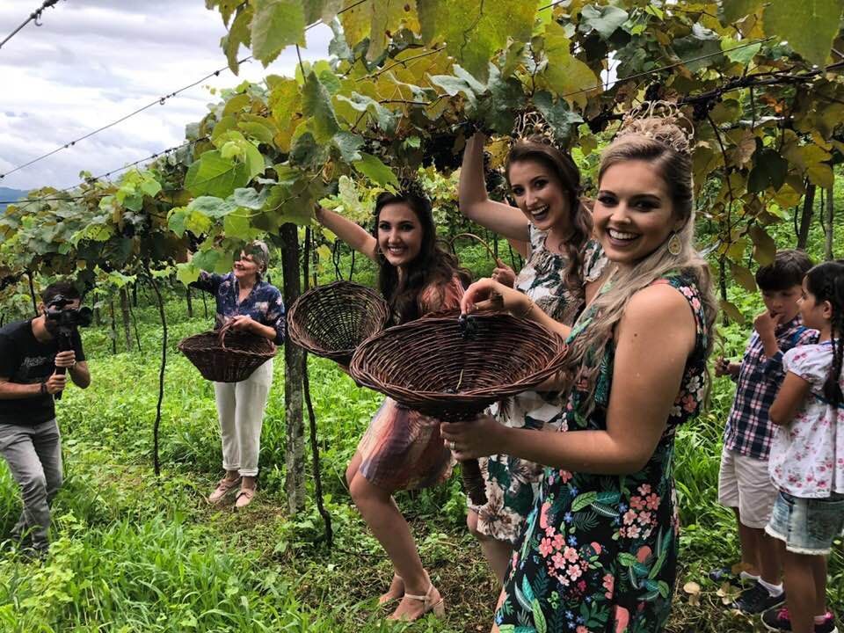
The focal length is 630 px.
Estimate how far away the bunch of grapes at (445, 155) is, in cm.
250.2
